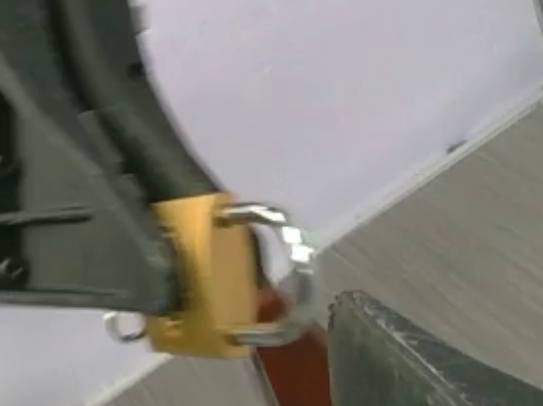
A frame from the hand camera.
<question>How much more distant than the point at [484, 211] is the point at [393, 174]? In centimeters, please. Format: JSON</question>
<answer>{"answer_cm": 14.3}</answer>
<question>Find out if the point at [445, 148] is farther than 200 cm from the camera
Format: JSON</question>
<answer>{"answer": false}</answer>
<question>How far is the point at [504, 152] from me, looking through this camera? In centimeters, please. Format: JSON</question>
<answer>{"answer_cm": 86.4}</answer>
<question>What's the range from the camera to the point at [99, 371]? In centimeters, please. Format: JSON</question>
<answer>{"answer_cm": 86.4}</answer>
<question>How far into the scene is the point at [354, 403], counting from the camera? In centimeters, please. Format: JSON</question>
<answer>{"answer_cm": 13.2}</answer>
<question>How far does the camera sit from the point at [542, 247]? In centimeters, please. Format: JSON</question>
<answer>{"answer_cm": 75.2}</answer>
